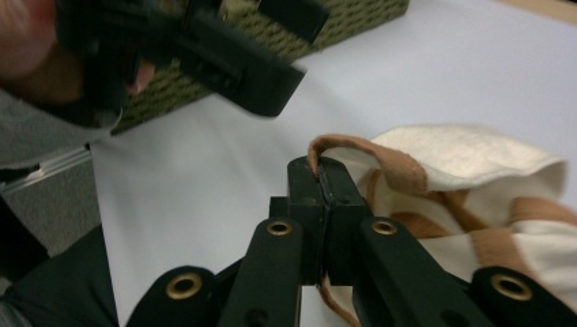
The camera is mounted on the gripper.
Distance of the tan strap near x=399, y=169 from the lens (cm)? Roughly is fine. 10
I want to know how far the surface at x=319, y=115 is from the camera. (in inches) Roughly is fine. 11
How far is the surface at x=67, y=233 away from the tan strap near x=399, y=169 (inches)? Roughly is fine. 44
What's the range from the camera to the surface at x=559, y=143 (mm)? 221
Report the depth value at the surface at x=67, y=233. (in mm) 925
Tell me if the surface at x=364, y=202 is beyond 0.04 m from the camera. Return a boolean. True
